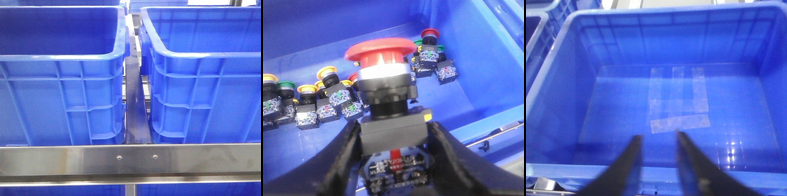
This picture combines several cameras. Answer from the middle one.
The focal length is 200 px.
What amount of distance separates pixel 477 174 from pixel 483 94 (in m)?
0.32

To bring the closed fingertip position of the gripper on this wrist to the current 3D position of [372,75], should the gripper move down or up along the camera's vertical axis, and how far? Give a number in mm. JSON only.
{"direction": "up", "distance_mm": 40}

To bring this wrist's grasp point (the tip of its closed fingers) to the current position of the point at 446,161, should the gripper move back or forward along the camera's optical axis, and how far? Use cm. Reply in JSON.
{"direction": "back", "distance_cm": 3.0}

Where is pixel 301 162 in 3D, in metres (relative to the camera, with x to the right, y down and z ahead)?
(-0.160, 0.127, 0.354)

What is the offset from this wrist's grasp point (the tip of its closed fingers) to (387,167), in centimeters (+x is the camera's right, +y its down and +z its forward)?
(-0.2, -0.7, -4.9)

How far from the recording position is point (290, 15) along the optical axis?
1.204 ft

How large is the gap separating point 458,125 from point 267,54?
1.359 feet

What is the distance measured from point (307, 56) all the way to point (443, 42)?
298 mm

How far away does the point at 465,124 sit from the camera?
0.39 m

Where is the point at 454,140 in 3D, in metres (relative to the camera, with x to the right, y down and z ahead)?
(0.029, 0.024, 0.096)

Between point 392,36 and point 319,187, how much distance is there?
1.468ft

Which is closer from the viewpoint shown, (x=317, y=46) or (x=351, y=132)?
(x=351, y=132)

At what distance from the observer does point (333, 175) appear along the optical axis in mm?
71

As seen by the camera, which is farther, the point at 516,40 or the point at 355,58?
the point at 516,40

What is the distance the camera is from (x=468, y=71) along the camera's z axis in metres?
0.38

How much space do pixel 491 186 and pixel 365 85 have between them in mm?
70

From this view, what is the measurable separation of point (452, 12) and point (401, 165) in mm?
348

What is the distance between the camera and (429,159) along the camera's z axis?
0.07 metres

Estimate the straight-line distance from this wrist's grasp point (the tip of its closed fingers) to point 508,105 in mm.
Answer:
256

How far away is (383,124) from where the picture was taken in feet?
0.33

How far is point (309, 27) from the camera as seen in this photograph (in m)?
0.40

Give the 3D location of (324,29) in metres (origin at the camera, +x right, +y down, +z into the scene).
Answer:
(-0.145, -0.125, 0.421)

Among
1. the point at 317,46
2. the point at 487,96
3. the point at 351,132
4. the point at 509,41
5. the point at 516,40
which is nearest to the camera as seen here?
the point at 351,132

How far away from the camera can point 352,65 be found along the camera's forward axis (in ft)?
1.45

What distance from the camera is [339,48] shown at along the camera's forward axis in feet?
1.51

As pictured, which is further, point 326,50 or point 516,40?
point 326,50

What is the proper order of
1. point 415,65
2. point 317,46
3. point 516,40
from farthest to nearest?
point 317,46, point 415,65, point 516,40
